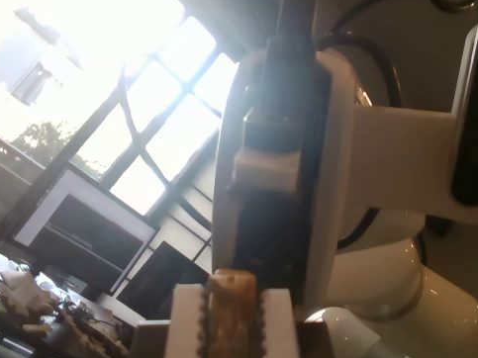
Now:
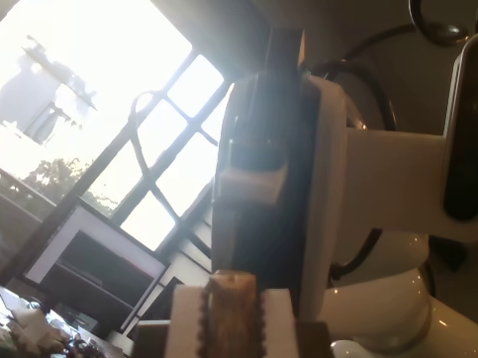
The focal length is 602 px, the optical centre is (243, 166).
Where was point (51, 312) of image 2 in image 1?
[41, 274]
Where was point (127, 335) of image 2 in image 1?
[116, 298]
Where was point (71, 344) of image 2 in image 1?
[61, 306]
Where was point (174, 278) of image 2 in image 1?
[164, 242]
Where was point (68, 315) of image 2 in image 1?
[58, 278]
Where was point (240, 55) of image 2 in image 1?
[233, 18]
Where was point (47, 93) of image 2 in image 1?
[34, 54]
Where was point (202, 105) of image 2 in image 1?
[195, 68]
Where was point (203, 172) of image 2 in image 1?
[194, 136]
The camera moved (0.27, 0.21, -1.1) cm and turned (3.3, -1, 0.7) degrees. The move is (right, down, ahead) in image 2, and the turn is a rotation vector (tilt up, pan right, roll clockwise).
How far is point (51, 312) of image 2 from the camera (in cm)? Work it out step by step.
Match in image 1: (41, 274)
Lens distortion: small
Corrected for the turn = (41, 274) rotated by (-3.3, 1, -0.7) degrees = (52, 312)
Shift in x = 52 - 51 = 1 px, too small to triangulate
Depth ≈ 215.2 cm
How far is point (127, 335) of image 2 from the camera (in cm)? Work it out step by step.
Match in image 1: (116, 298)
Lens distortion: small
Corrected for the turn = (116, 298) rotated by (-3.3, 1, -0.7) degrees = (127, 336)
Shift in y = 336 - 335 = 1 px, too small to triangulate
Depth ≈ 234.2 cm
